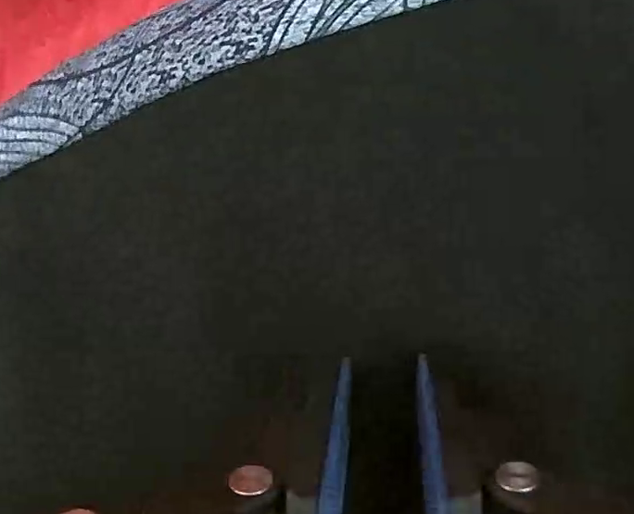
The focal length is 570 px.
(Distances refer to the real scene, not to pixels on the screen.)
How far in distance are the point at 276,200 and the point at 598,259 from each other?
0.075m

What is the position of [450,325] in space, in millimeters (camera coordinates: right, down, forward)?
(27, 14, 112)

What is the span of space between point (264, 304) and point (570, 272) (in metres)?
0.068

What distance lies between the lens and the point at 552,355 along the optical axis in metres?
0.104

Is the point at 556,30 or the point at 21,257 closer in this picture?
the point at 556,30

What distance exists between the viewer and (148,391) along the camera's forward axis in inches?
5.65

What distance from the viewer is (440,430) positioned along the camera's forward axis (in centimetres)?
8.8

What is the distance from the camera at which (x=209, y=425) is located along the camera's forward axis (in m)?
0.134

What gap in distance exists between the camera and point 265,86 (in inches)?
5.64

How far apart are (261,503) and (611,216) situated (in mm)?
86

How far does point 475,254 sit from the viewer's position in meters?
0.114

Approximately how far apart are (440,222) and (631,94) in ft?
0.172

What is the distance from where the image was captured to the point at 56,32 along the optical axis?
0.715ft

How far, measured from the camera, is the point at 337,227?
128 millimetres

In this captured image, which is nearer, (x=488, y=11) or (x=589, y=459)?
(x=589, y=459)

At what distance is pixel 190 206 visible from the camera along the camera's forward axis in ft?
0.489

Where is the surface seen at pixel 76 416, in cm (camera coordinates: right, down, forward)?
(-7.2, 4.7, 15.5)

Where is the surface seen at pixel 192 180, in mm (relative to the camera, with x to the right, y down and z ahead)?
(-34, -20, 150)

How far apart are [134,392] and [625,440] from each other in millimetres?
119

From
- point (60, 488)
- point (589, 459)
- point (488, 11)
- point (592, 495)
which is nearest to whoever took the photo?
point (592, 495)

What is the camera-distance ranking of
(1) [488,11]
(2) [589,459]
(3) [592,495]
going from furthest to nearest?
(1) [488,11]
(2) [589,459]
(3) [592,495]

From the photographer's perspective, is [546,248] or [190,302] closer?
[546,248]

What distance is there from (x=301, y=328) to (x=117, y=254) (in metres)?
0.066
